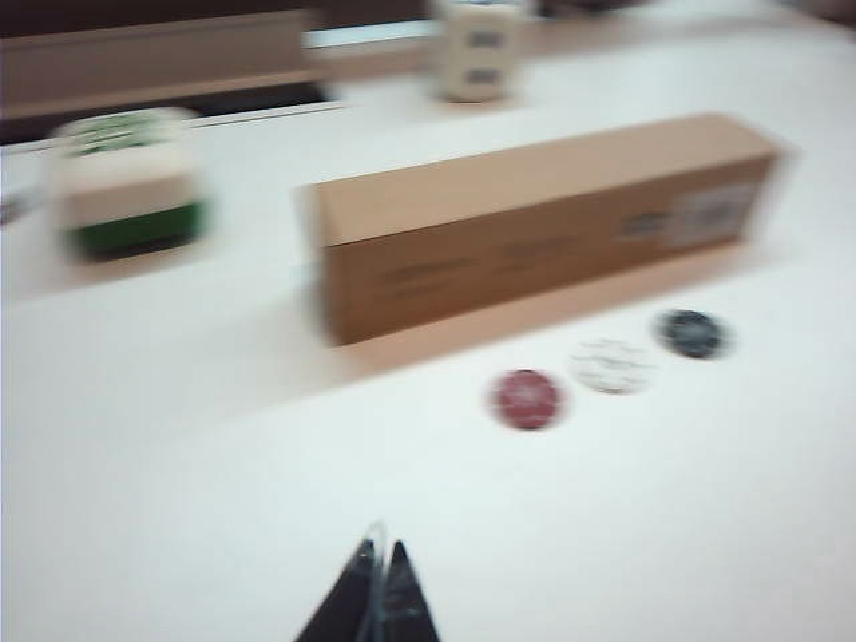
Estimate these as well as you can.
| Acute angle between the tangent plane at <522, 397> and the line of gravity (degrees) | 89 |
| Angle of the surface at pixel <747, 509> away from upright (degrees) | 90 |
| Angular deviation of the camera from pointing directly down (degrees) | 47 |
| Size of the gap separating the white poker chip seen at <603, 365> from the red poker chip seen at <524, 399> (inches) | 0.7 |
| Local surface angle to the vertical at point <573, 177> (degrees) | 89 |
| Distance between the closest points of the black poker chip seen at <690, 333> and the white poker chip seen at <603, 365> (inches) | 0.7 |
